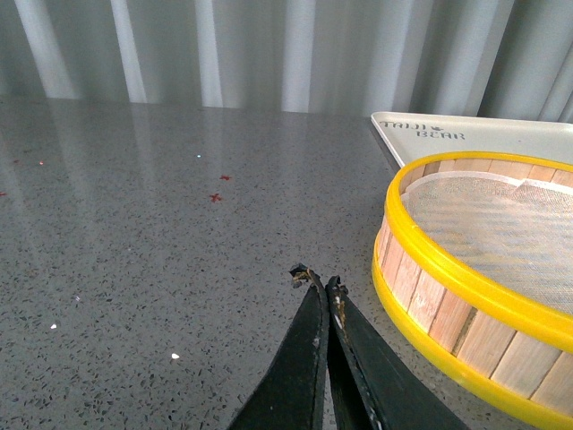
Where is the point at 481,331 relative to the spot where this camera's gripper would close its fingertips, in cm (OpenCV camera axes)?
(9.0, 3.5, 7.8)

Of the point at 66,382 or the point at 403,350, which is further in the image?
the point at 403,350

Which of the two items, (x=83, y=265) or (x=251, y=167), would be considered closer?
(x=83, y=265)

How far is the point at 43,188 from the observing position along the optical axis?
373 mm

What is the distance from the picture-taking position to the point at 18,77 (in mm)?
662

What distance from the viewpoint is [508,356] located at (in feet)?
0.57

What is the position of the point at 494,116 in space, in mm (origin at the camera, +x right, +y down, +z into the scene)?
(403, -200, 686)

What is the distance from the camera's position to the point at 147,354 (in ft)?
0.68

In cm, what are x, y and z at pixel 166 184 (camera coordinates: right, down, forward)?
(-13.3, -4.0, 39.4)

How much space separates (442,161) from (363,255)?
113 mm

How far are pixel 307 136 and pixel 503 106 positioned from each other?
404mm

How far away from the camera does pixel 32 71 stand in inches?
25.70

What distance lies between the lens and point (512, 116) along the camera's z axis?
66.9 centimetres

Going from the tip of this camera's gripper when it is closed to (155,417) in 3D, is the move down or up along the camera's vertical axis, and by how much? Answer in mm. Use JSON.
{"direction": "down", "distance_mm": 76}

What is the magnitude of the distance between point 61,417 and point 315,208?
259 mm

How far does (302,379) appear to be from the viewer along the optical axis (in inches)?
2.53

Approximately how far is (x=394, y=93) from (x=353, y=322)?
2.106 ft

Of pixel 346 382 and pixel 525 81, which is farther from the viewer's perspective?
pixel 525 81

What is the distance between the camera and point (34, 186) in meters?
0.37

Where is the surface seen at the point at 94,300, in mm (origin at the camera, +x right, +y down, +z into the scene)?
(-130, 54, 240)

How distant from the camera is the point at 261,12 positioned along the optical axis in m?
0.59

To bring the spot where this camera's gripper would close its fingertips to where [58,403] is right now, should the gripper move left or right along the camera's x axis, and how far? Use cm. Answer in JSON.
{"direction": "left", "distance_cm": 12.4}

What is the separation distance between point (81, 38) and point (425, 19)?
1.929 ft

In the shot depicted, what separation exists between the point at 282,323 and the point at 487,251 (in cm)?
16.1

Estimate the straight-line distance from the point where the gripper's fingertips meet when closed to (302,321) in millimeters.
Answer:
22

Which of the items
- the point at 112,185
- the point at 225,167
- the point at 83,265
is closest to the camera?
the point at 83,265

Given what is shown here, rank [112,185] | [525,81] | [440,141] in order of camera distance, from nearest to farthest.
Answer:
[112,185]
[440,141]
[525,81]
